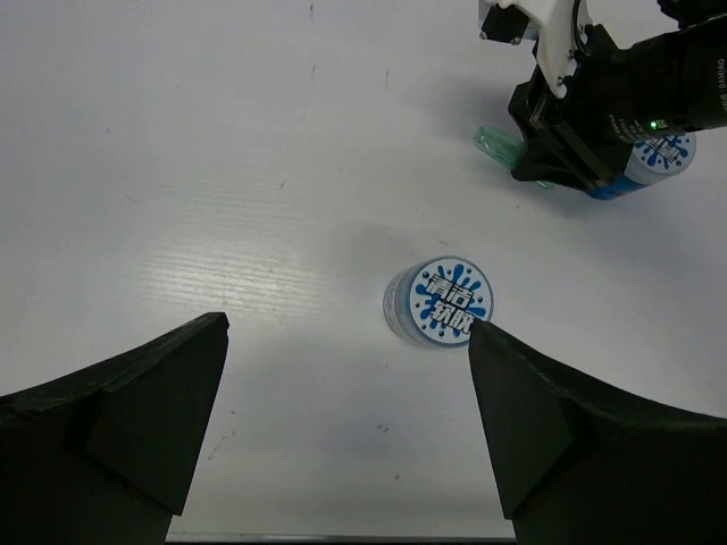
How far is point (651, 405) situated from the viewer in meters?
0.078

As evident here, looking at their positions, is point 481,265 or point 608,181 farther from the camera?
point 481,265

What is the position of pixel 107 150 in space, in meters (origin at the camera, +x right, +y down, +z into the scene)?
(-0.199, -0.098, 0.343)

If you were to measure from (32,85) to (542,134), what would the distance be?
380 millimetres

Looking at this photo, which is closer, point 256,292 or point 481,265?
point 256,292

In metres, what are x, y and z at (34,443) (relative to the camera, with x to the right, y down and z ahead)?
(-0.048, 0.024, 0.064)

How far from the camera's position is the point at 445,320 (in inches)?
11.87

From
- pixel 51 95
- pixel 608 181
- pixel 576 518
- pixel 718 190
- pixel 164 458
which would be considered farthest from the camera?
pixel 718 190

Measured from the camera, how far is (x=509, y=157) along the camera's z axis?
39.3 cm

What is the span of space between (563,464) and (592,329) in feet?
1.174

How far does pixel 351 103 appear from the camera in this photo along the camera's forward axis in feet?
1.245

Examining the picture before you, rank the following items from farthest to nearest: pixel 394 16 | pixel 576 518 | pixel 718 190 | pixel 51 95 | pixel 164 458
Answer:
1. pixel 718 190
2. pixel 394 16
3. pixel 51 95
4. pixel 164 458
5. pixel 576 518

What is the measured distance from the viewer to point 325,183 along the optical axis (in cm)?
36.8

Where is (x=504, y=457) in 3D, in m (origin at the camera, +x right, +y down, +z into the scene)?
(0.035, 0.045, 0.110)

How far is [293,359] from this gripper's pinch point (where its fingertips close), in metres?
0.211

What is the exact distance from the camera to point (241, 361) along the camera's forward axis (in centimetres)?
34.3

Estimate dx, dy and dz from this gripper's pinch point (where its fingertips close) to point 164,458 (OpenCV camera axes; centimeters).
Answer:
(-4.1, 2.6, -4.5)

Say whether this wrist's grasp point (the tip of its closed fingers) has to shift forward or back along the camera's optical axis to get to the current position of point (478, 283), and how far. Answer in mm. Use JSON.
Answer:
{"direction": "forward", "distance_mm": 159}

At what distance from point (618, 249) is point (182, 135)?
0.392 metres

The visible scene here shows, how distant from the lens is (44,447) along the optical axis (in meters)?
0.066

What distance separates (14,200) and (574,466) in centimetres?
40.0

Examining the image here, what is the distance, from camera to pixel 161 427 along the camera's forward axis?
0.103 meters

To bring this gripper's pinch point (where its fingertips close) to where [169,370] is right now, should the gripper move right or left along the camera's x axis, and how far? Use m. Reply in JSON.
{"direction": "left", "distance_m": 0.041}

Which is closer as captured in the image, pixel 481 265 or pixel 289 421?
pixel 289 421

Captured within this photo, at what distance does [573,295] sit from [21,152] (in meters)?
0.462

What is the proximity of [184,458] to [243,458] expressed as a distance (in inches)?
9.48

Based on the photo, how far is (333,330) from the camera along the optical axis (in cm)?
35.7
